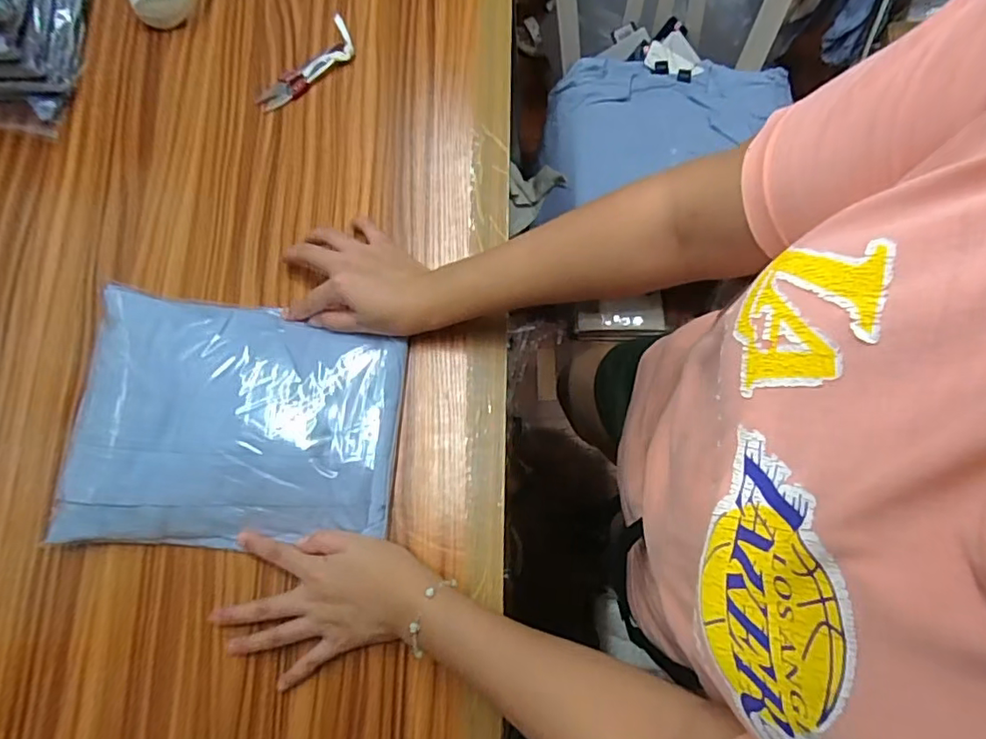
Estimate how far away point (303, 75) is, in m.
0.560
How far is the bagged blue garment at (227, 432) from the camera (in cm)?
46.5
